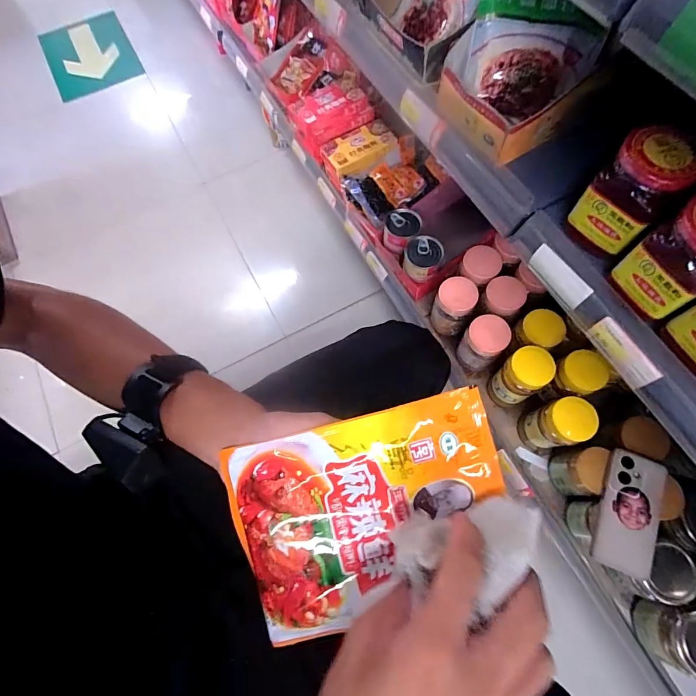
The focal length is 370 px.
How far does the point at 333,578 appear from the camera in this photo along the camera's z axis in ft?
0.793

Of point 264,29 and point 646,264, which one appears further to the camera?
point 264,29

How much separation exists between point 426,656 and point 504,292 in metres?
0.631

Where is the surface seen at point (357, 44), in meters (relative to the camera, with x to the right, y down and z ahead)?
(0.017, -0.475, 0.609)

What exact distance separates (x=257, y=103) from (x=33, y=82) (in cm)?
99.9

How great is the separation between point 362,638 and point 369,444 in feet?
0.338

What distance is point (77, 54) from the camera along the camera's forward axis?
1571 millimetres

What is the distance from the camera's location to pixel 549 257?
0.427m

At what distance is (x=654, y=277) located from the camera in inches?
13.15

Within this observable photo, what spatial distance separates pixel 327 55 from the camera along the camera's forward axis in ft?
3.345

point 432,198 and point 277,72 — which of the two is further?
point 277,72

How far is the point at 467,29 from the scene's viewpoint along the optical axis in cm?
46.9

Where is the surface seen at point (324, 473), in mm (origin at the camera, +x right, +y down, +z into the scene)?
(-15, 84, 247)

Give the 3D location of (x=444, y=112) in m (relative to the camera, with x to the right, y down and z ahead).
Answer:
(0.128, -0.308, 0.500)

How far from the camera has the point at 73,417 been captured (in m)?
0.844

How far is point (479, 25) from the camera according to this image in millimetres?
459

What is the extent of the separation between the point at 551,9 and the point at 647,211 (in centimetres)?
28.0

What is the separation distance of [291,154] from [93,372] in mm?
1205

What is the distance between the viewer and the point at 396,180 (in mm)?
875

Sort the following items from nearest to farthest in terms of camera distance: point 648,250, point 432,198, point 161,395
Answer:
point 161,395, point 648,250, point 432,198

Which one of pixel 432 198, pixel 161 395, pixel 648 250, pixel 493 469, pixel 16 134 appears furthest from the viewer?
pixel 16 134

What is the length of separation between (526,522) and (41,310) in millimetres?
394

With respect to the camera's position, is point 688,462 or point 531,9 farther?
point 688,462
